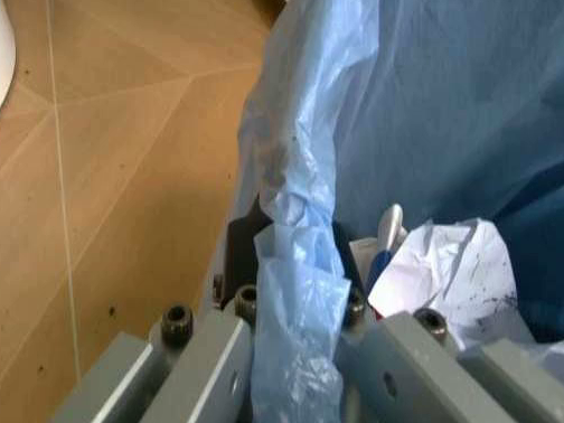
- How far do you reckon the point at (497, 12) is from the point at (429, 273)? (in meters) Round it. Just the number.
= 0.09
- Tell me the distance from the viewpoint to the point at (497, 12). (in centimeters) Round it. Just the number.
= 17
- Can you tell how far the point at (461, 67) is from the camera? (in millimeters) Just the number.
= 180
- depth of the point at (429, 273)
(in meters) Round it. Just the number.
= 0.19
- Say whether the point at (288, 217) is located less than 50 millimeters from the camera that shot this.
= no
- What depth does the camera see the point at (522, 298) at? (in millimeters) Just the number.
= 217
